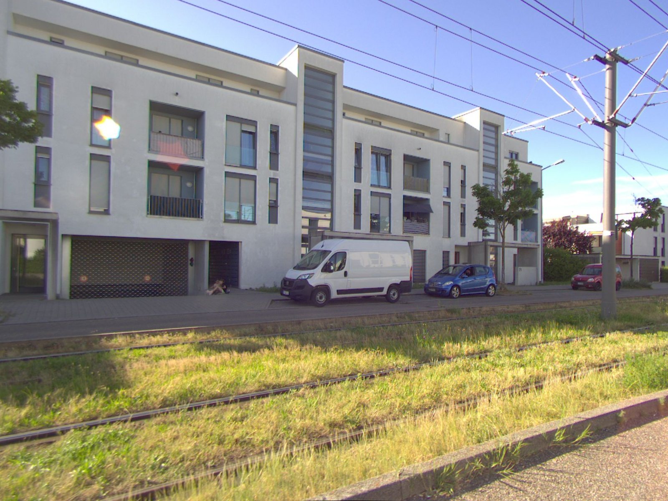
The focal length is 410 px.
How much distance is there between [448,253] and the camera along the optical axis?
97.7ft

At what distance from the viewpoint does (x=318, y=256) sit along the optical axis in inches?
591

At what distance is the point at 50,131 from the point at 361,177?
15.7m

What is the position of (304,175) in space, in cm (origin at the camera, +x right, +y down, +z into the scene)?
(-166, -415, 2384)

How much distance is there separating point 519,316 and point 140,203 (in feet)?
54.5

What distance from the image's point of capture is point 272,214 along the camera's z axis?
73.8 ft

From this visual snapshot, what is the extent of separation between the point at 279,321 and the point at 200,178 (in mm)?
13322

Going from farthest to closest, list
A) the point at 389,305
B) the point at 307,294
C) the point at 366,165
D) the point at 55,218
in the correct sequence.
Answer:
the point at 366,165 → the point at 55,218 → the point at 307,294 → the point at 389,305

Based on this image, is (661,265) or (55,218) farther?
(661,265)

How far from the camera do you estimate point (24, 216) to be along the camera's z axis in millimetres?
16957

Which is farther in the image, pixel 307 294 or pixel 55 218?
pixel 55 218

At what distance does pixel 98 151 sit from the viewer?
1830cm

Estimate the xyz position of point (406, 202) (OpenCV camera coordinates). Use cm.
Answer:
(501, -314, 2796)

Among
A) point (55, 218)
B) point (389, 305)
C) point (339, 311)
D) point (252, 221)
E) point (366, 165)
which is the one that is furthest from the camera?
point (366, 165)

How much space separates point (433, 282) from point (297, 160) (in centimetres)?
1005

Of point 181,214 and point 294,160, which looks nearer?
point 181,214

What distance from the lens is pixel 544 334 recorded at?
8.19 m

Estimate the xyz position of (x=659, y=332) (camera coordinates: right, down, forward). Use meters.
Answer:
(6.80, 1.65, 8.32)

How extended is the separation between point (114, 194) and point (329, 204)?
1115 centimetres

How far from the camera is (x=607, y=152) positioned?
1107cm

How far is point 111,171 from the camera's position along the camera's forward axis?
18.5 m

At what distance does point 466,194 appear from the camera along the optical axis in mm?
30872

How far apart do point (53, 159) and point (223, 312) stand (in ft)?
38.3
